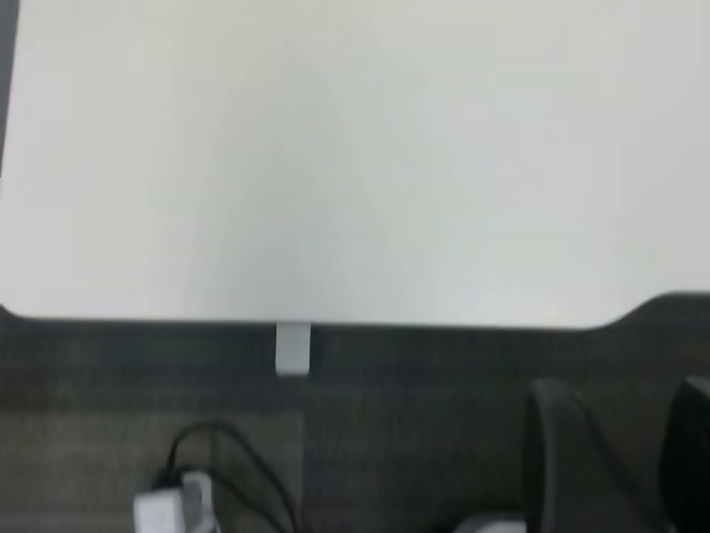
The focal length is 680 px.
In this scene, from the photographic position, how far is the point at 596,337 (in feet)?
3.620

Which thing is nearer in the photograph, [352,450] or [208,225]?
[208,225]

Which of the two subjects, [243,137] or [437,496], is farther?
[437,496]

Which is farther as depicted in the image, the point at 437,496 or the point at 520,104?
the point at 437,496

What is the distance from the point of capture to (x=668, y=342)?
1.100 metres

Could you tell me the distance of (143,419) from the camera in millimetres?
1086

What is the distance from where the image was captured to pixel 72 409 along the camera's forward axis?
1.089m

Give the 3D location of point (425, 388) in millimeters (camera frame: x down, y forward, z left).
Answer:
(183, 1095, -101)

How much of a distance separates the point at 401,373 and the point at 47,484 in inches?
22.79

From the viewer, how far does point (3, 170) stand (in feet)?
1.533

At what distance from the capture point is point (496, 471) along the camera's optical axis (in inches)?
42.32

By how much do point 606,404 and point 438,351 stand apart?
0.276 meters

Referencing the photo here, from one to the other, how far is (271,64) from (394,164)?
113 millimetres

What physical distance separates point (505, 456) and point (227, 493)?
439mm

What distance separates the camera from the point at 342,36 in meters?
0.484

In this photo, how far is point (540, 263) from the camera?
1.499 feet

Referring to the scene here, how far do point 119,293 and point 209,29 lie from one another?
0.196 m

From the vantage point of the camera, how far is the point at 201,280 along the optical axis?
458mm

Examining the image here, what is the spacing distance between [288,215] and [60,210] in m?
0.154

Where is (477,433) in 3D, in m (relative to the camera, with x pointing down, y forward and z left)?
(0.253, 1.084, -0.183)

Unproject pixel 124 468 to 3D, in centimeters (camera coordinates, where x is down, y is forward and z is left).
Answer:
(30.3, 107.3, 37.2)
